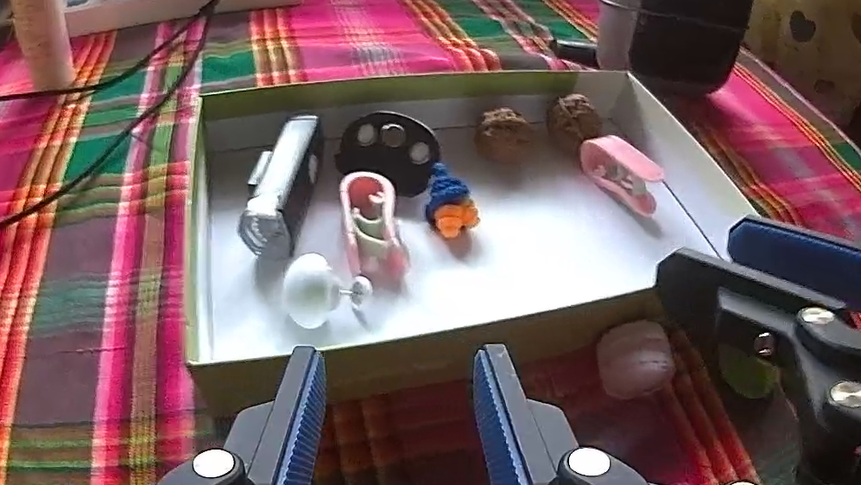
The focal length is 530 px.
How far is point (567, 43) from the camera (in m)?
0.37
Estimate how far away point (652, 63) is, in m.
0.32
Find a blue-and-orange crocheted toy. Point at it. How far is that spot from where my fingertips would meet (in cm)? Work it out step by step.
Where the fingertips would meet: at (396, 364), depth ≈ 13.1 cm
Blue-and-orange crocheted toy: at (452, 209), depth ≈ 22.2 cm
Ahead = object depth - fingertip depth = 22.2 - 13.1 = 9.1 cm
Right of the fingertips ≈ 2.3 cm
Down from the fingertips ≈ -4.1 cm
Total distance = √(ahead² + right² + down²) = √(9.1² + 2.3² + (-4.1)²) = 10.2 cm
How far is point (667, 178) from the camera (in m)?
0.26
